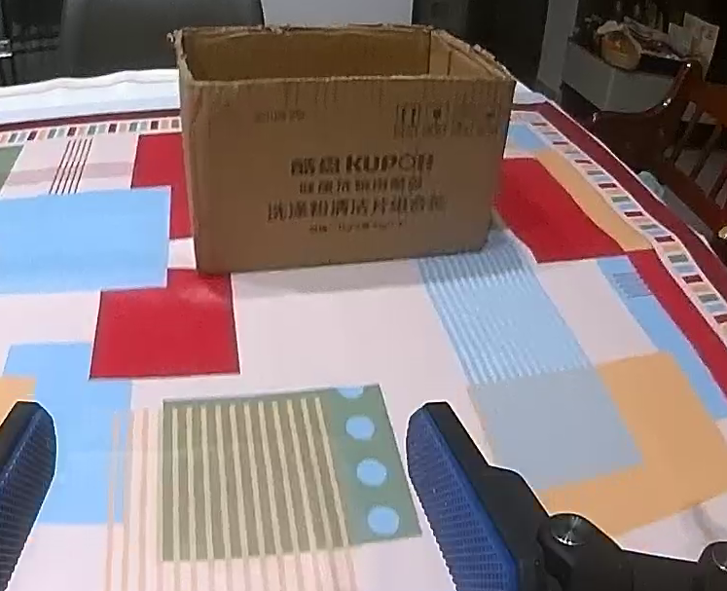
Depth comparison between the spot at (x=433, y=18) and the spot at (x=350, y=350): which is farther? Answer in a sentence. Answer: It would be the spot at (x=433, y=18).
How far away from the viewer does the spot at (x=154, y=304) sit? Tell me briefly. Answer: 40.5 cm, roughly.
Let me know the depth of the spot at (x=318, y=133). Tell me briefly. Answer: Approximately 38.0 cm.
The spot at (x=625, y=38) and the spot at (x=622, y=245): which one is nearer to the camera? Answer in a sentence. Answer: The spot at (x=622, y=245) is closer to the camera.
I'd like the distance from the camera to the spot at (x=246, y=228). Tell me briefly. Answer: 41.1 cm from the camera.
